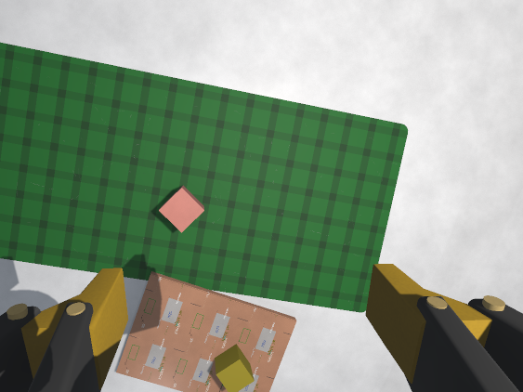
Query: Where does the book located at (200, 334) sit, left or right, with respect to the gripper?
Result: left
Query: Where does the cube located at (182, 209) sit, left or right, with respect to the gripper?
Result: left
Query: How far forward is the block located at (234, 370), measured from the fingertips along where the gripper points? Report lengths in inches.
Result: 9.1 in
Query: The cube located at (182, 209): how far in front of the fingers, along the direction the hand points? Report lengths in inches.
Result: 11.1 in
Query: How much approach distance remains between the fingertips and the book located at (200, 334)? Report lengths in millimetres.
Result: 271 mm
